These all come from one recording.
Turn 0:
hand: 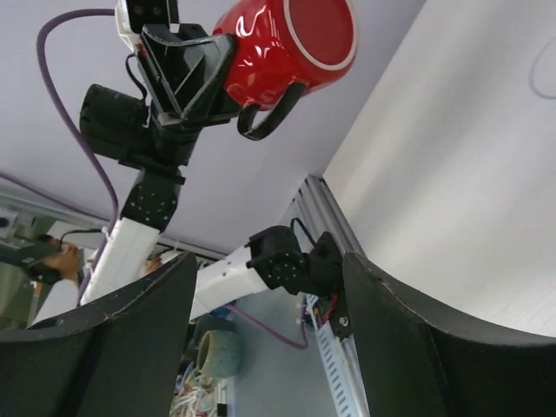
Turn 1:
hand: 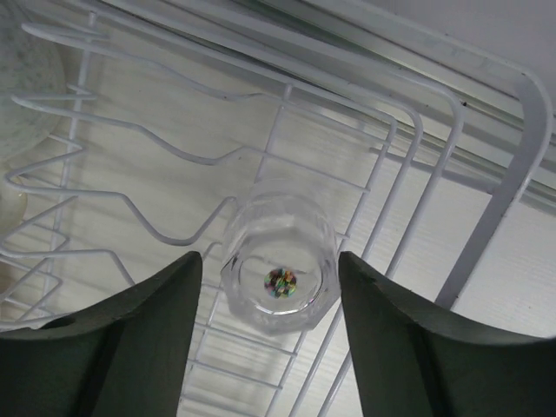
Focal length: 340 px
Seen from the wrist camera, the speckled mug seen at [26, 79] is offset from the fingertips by ten centimetres left.
